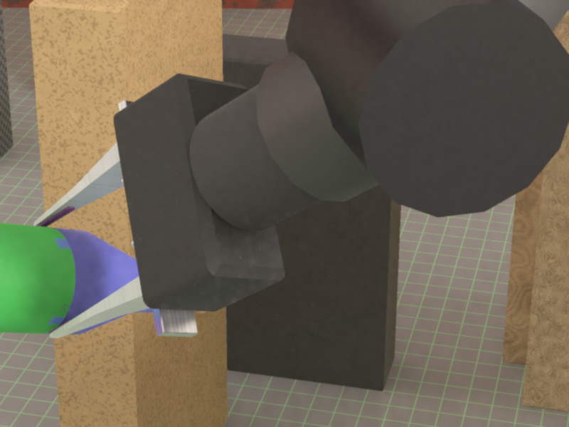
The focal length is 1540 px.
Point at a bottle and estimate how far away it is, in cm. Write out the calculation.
Position in the image: (56, 277)
Opposite edges: (69, 229), (69, 320)
Apparent size = 320 - 229 = 91 px
Real size: about 5.2 cm
Depth = focal length * real size / apparent size = 1540 * 5.2 / 91 = 88.0 cm
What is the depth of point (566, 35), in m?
2.12
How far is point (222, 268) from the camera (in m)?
0.73
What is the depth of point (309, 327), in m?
2.41
